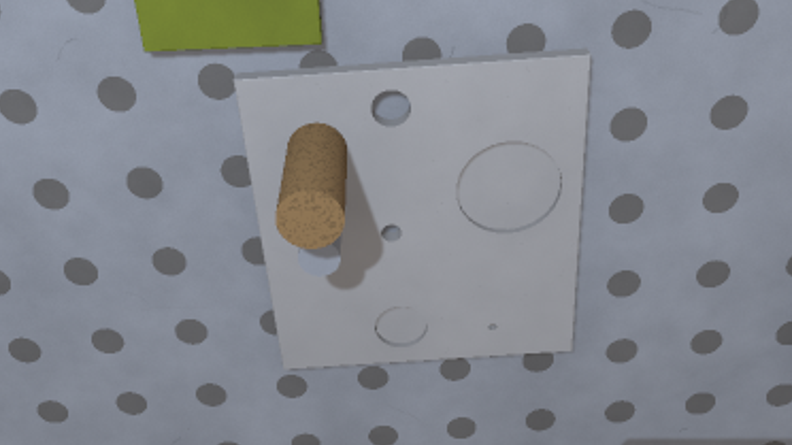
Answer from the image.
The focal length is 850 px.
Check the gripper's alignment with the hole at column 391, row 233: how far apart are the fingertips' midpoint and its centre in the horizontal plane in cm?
12.7 centimeters.

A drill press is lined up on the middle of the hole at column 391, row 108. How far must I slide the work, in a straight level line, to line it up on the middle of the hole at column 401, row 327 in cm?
12.6 centimeters.

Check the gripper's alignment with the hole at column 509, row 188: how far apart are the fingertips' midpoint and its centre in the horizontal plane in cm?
12.2 centimeters.

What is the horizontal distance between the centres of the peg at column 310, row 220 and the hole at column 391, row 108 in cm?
4.0 centimeters.

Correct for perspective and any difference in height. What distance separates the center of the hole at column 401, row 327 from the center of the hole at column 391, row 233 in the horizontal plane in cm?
5.9 centimeters.

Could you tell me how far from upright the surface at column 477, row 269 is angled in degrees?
90 deg.

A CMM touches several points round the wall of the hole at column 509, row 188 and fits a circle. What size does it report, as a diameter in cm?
5.1 centimeters.

